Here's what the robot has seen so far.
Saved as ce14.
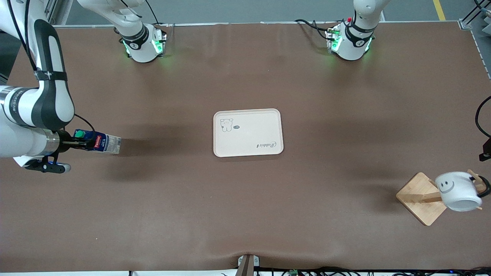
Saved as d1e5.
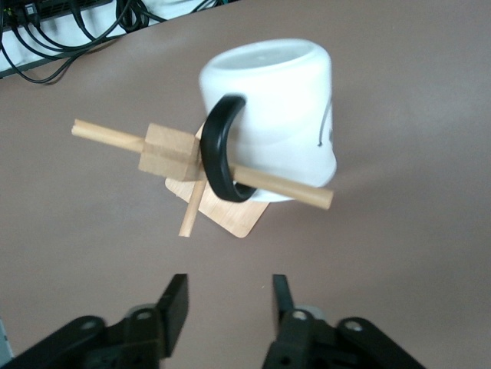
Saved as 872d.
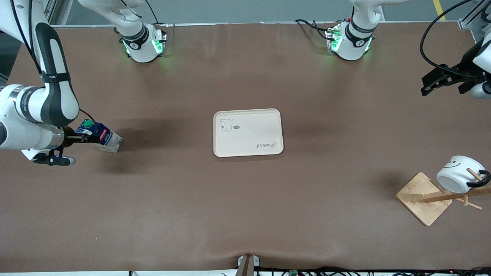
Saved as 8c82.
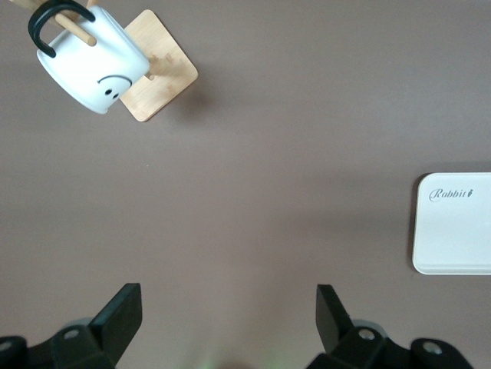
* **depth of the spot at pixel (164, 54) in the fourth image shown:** 58.8 centimetres.
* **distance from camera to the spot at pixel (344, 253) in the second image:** 49.0 centimetres.
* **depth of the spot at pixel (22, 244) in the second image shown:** 51.1 centimetres.
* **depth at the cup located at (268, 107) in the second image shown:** 16.9 centimetres.
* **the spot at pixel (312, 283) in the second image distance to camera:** 49.4 centimetres.
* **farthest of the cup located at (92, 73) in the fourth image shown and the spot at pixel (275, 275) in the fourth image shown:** The spot at pixel (275, 275) in the fourth image shown.
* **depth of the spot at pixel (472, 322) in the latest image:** 66.0 centimetres.
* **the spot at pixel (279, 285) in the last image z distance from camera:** 66.6 centimetres.
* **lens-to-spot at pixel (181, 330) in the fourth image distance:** 69.6 centimetres.
